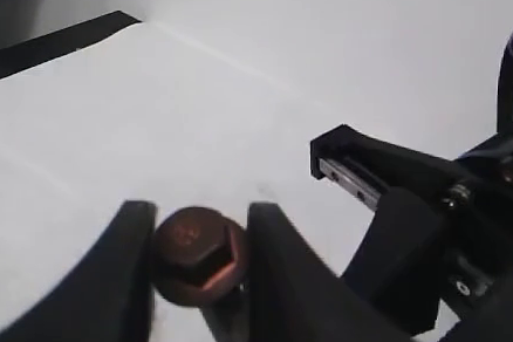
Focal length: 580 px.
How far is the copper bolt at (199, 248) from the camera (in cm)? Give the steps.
Physical span ≈ 1.8 cm
Endpoints: (199, 206), (199, 308)
Apparent span = 308 − 206 = 102 px
Distance = focal length × physical span ÷ apparent span = 580 × 1.8 ÷ 102 = 10.2 cm
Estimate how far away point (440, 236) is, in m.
0.18
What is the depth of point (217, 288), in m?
0.10
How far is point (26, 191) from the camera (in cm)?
55.8
